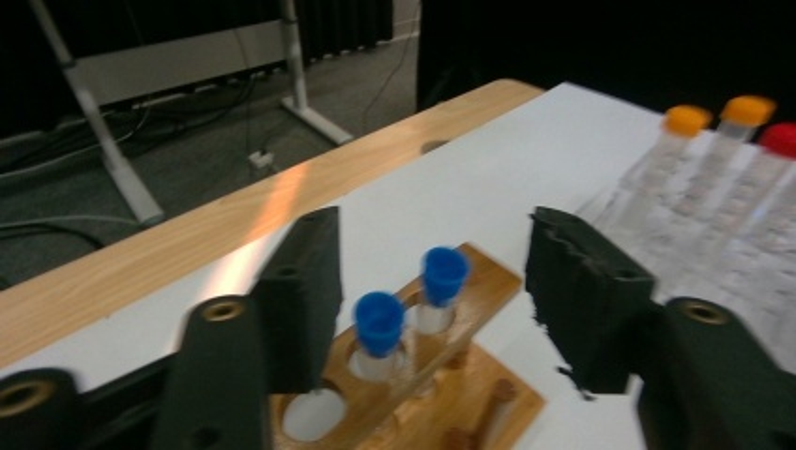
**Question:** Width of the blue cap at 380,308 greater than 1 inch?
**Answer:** No

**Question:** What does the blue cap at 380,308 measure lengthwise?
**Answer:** Roughly 0.8 inches.

